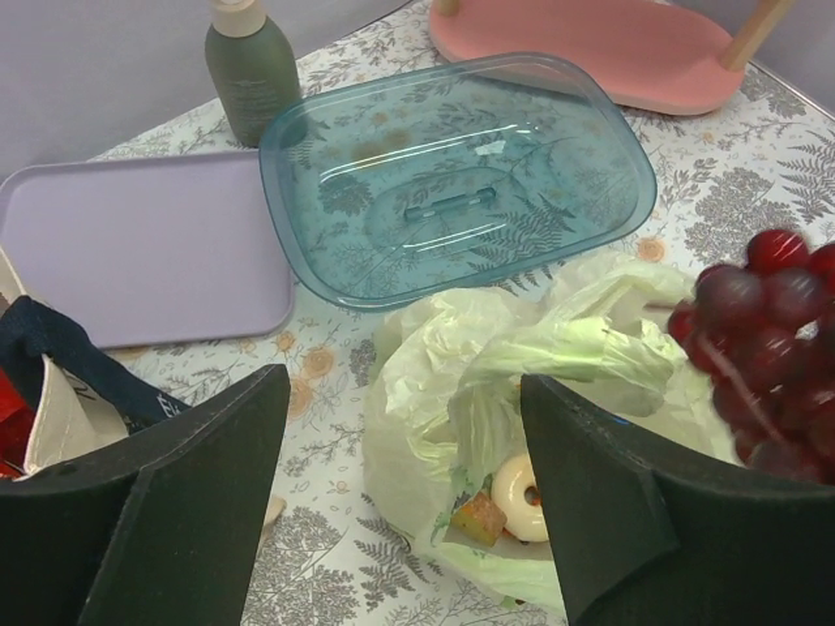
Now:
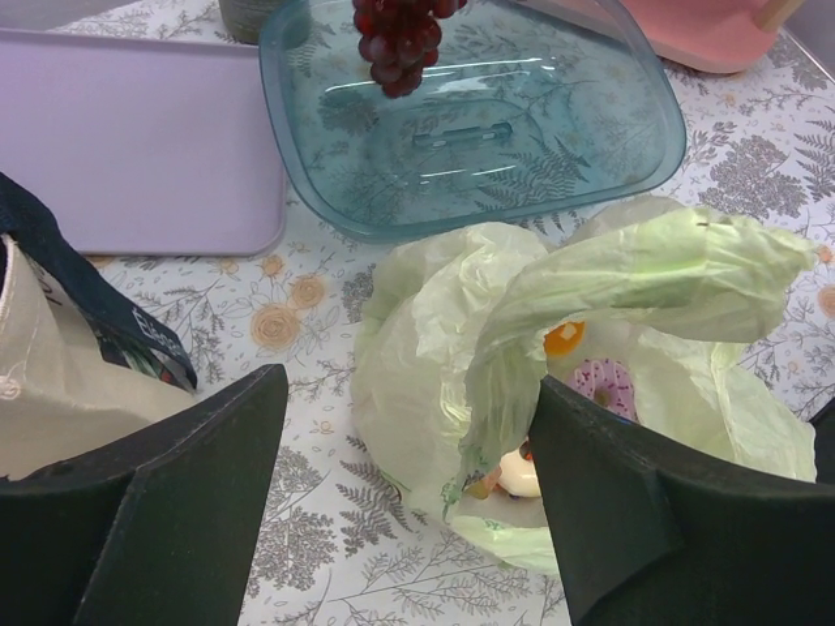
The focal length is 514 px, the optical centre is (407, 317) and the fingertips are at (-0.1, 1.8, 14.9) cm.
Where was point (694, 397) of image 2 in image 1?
[676, 428]
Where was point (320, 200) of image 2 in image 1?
[317, 280]
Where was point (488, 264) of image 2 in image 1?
[449, 326]
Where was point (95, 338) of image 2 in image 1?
[124, 424]
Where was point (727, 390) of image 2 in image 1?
[705, 421]
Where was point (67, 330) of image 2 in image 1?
[98, 421]
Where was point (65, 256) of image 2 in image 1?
[94, 361]
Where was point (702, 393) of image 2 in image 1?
[682, 424]
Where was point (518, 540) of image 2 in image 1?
[506, 568]
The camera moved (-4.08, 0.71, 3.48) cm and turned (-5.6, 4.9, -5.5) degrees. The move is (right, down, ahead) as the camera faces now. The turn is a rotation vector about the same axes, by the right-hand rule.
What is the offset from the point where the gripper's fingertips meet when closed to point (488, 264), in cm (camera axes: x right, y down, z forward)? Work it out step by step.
Match in image 1: (449, 326)
Lens distortion: small
With the camera's turn undone = (449, 326) rotated by (5.6, -4.9, 5.5) degrees = (406, 278)
Parallax in x = 406 - 488 = -82 px
Pixels from centre = 406 - 407 = -1 px
Depth = (focal length · move right - pixels from centre · move ahead) / parallax = (514 · (-4.08) - (-1) · 3.48) / (-82) = (-2097.12 - (-3.48)) / (-82) = -2093.64 / (-82) = 25.5 cm
Right of the camera = (x - centre x) · depth / focal length = (488 - 407) · 25.5 / 514 = 4.0 cm
Down from the camera = (y - centre y) · depth / focal length = (264 - 317) · 25.5 / 514 = -2.6 cm
From the fingertips = (right, down, depth) - fingertips = (4.0, -2.6, 25.5) - (-0.1, 1.8, 14.9) = (4.1, -4.4, 10.6) cm
Would closing now pinch that exact spot? no
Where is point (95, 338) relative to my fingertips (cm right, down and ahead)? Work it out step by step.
Match in image 1: (124, 424)
Lens distortion: small
With the camera's turn undone = (124, 424) rotated by (5.6, -4.9, 5.5) degrees = (61, 346)
Parallax in x = 61 - 95 = -34 px
Pixels from centre = 61 - 407 = -346 px
Depth = (focal length · move right - pixels from centre · move ahead) / parallax = (514 · (-4.08) - (-346) · 3.48) / (-34) = (-2097.12 - (-1204.08)) / (-34) = -893.04 / (-34) = 26.3 cm
Right of the camera ≈ -16.2 cm
Down from the camera ≈ 1.1 cm
From the fingertips = (right, down, depth) - fingertips = (-16.2, 1.1, 26.3) - (-0.1, 1.8, 14.9) = (-16.1, -0.7, 11.4) cm
Would closing now pinch that exact spot? no
